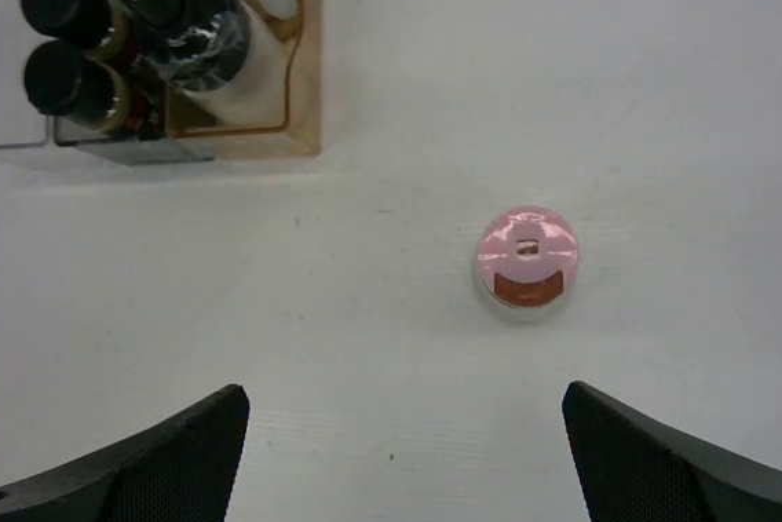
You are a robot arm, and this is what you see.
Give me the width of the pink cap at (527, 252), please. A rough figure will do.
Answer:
Probably around 5 cm.
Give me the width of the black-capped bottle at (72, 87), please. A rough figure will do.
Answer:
Probably around 4 cm.
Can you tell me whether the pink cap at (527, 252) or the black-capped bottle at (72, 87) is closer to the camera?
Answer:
Closer: the pink cap
